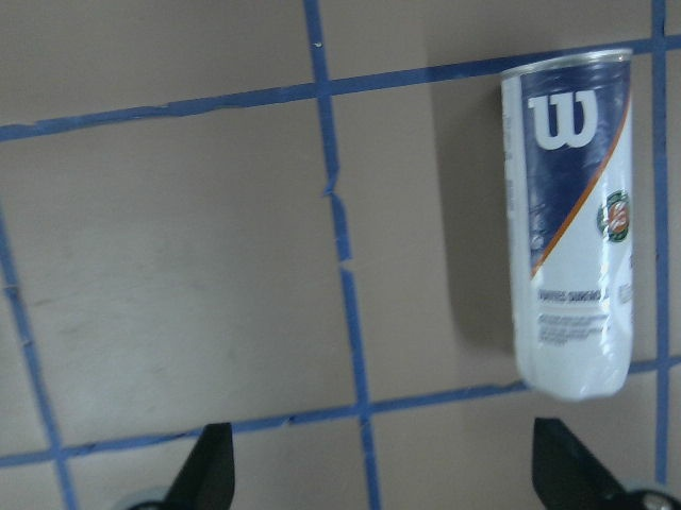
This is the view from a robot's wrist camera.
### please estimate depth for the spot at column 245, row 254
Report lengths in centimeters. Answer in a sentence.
Relative to the camera, the spot at column 245, row 254 sits at a depth of 35.5 centimeters.

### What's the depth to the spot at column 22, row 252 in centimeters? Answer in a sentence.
The spot at column 22, row 252 is at a depth of 34.7 centimeters.

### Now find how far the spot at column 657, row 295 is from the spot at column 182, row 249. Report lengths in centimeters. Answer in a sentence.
The distance separating the spot at column 182, row 249 and the spot at column 657, row 295 is roughly 36.1 centimeters.

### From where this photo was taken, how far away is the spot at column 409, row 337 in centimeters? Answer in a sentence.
The spot at column 409, row 337 appears at a camera distance of 37.4 centimeters.

